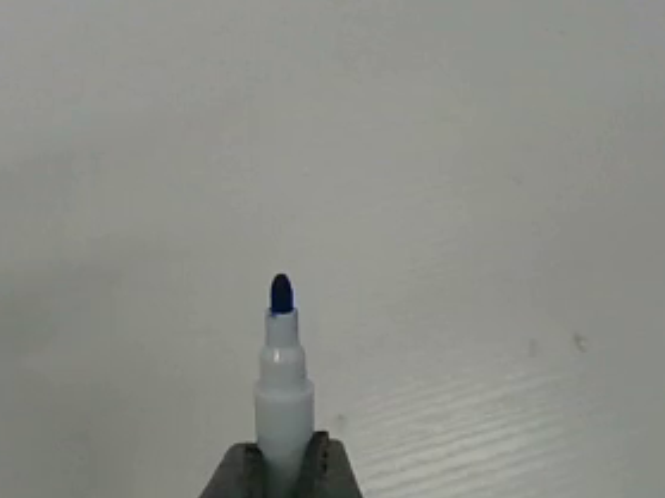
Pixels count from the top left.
Question: Range to the blue-tipped pen @ column 284, row 394?
Answer: 5.4 in

Question: What is the true 3D distance from the blue-tipped pen @ column 284, row 394 to the spot at pixel column 396, row 389?
Answer: 8.0 in

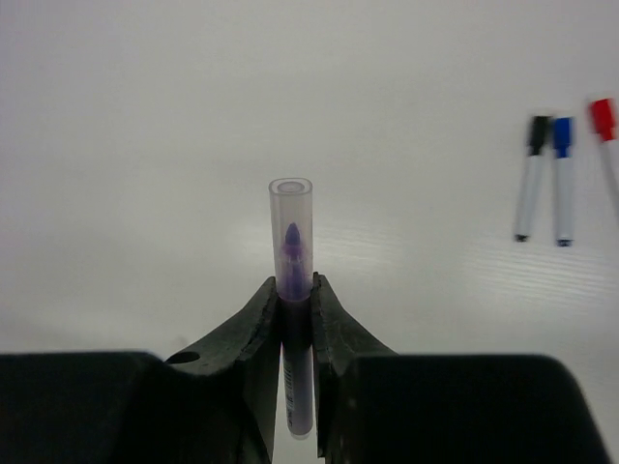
Question: Range to the blue-capped pen @ column 563, row 181?
Answer: 12.1 in

Question: What is the true 3D distance from the spot at pixel column 221, row 195 to the spot at pixel column 490, row 164?
Answer: 10.7 in

